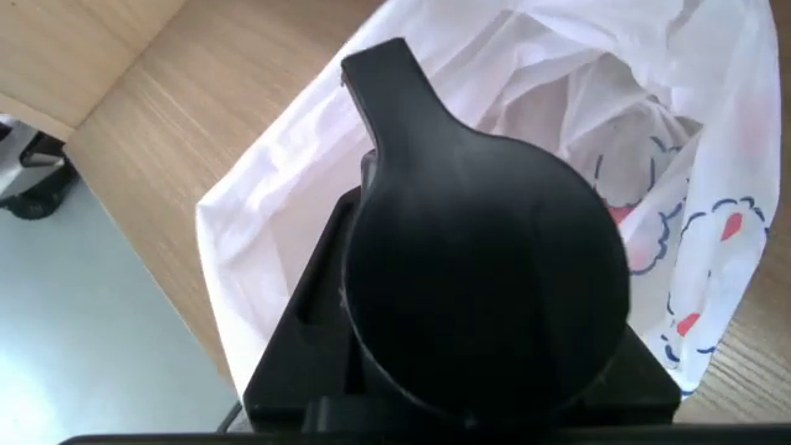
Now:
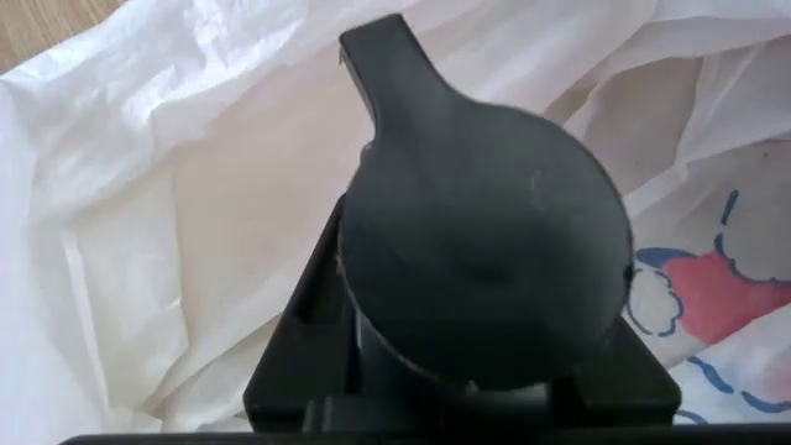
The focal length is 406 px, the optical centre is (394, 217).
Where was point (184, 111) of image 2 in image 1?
[274, 196]
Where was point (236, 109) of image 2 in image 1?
[298, 188]
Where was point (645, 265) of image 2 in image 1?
hidden
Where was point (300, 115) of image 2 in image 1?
[330, 181]
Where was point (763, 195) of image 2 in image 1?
[617, 153]
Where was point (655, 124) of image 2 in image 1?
[545, 124]
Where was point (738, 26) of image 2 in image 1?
[575, 55]
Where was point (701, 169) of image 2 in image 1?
[578, 146]
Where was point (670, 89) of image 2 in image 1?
[549, 100]
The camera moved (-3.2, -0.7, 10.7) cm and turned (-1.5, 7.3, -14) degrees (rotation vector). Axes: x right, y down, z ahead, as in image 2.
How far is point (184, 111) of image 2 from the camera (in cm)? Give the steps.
In image 1: (274, 196)
Lens distortion: small
With the camera's turn undone = (274, 196) rotated by (1.5, -7.3, 14) degrees = (226, 148)
Parallax in x = 226 - 184 = 42 px
Pixels from centre = 226 - 394 = -168 px
Depth = (focal length · move right - pixels from centre · move ahead) / parallax = (406 · (-3.2) - (-168) · 10.7) / 42 = (-1299.2 - (-1797.6)) / 42 = 498.4 / 42 = 11.9 cm
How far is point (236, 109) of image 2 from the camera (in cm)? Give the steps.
In image 1: (298, 188)
Lens distortion: small
With the camera's turn undone = (298, 188) rotated by (1.5, -7.3, 14) degrees = (253, 146)
Parallax in y = 146 - 109 = 37 px
Pixels from centre = 146 - 217 = -71 px
Depth = (focal length · move down - pixels from centre · move ahead) / parallax = (406 · (-0.7) - (-71) · 10.7) / 37 = (-284.2 - (-759.7)) / 37 = 475.5 / 37 = 12.9 cm
